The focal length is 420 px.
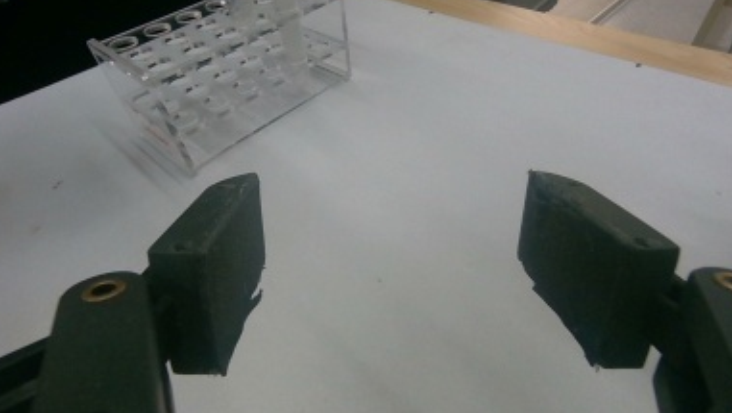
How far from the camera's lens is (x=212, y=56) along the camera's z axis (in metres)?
0.26

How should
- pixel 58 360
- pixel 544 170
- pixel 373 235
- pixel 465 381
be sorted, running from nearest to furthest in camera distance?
pixel 58 360, pixel 465 381, pixel 373 235, pixel 544 170

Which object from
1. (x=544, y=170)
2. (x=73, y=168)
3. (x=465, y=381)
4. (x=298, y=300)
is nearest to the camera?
(x=465, y=381)

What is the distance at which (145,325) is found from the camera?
0.06 m

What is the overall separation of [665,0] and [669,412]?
2588 mm

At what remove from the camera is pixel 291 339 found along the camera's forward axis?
7.62 inches

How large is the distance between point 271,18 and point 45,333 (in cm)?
22.2

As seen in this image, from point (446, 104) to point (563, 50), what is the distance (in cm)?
13.0

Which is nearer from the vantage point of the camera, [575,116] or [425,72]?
[575,116]

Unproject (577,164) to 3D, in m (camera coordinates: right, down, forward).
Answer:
(0.131, -0.026, 0.260)

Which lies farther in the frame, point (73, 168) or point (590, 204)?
point (73, 168)

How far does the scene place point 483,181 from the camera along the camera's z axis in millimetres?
256

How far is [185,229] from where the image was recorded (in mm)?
76

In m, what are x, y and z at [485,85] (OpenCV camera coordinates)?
(0.094, -0.095, 0.329)

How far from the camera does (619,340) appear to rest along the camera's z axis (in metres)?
0.07

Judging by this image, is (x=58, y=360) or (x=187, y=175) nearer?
(x=58, y=360)

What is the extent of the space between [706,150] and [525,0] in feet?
5.23

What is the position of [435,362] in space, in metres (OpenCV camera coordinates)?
(0.030, 0.068, 0.182)

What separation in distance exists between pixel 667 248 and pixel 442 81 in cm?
28.8

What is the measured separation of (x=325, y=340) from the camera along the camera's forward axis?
0.19 meters

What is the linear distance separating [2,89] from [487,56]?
497mm

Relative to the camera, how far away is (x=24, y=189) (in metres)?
0.28

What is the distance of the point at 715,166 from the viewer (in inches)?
9.85
